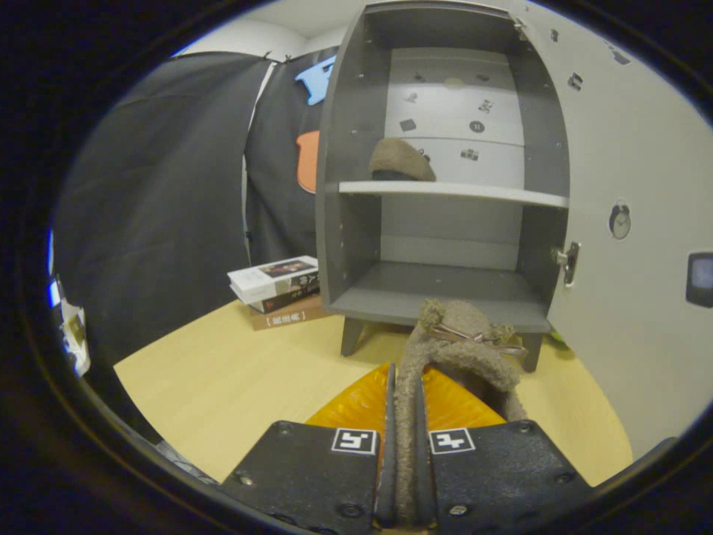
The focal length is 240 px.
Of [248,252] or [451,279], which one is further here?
[248,252]

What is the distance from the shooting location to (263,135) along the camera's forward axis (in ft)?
2.724

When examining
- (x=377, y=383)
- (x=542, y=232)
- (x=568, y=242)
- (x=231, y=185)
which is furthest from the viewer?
(x=231, y=185)

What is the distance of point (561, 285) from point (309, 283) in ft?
1.714

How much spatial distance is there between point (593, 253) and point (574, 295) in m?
0.066

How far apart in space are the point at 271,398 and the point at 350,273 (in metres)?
0.286

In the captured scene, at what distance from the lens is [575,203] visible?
189 mm

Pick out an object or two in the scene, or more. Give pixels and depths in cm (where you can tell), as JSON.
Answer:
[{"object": "handle", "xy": [569, 261], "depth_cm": 20.6}, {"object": "bottom shelf", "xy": [439, 293]}, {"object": "light wooden table", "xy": [231, 379], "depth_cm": 33.2}, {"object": "grey shoe cabinet", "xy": [439, 193], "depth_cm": 30.7}, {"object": "brown furry shoe", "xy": [465, 338]}]

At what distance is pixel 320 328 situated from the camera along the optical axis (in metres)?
0.518

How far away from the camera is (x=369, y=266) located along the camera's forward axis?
529mm

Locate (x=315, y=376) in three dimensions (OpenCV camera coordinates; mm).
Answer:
(-77, 207, 360)

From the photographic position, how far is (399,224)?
1.859 ft

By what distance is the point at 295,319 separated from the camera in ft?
1.764

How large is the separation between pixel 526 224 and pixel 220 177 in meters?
1.040

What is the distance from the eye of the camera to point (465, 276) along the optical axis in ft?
1.539

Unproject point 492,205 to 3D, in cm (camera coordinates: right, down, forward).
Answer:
(30.3, -16.7, 46.7)

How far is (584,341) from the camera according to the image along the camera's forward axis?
6.09 inches

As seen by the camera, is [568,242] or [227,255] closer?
[568,242]
